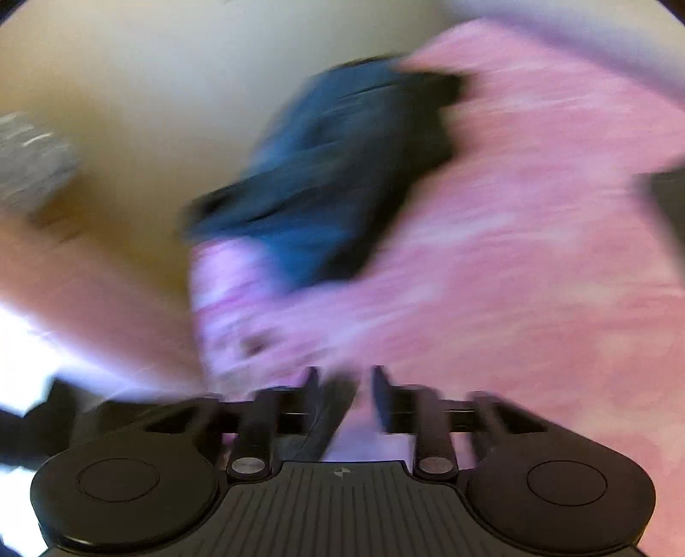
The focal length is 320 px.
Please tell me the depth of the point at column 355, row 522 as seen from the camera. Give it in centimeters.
About 4.5 centimeters.
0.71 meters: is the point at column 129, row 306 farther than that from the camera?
Yes.
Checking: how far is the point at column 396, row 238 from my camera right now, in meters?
About 0.380 meters.
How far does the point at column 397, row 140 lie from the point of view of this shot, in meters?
About 0.384 meters.
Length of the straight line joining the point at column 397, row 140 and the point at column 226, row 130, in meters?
About 1.248 meters.
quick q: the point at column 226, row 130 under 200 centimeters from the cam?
Yes.
